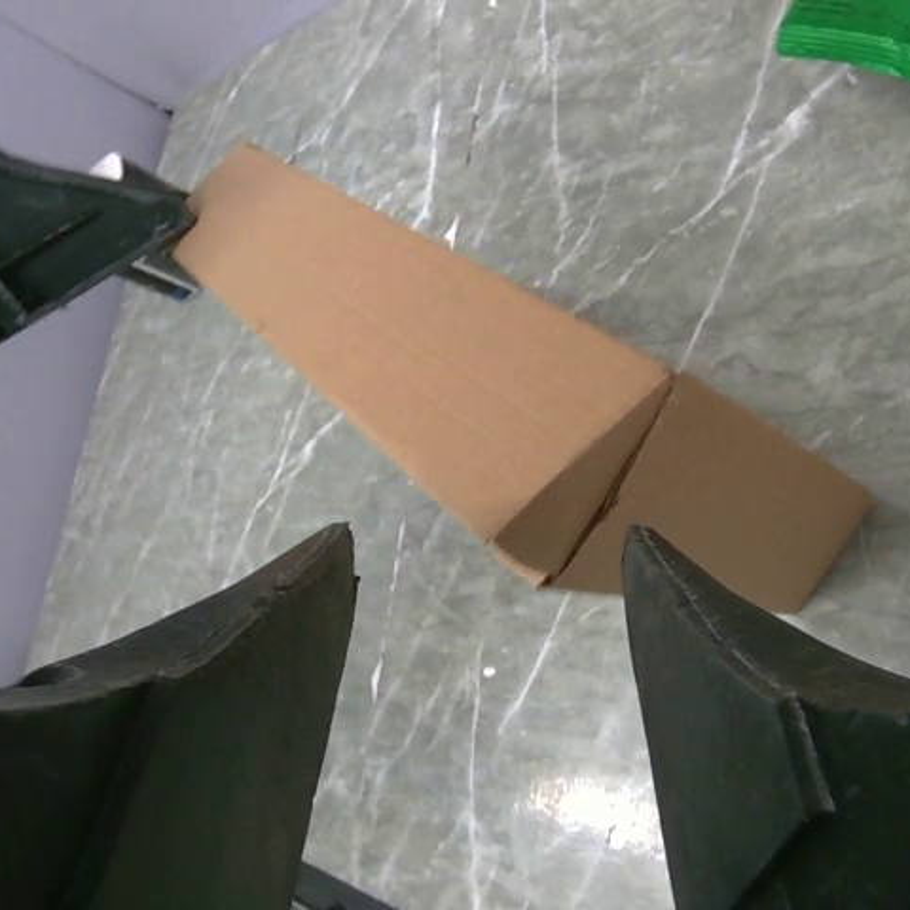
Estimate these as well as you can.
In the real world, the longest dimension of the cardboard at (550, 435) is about 301 mm.
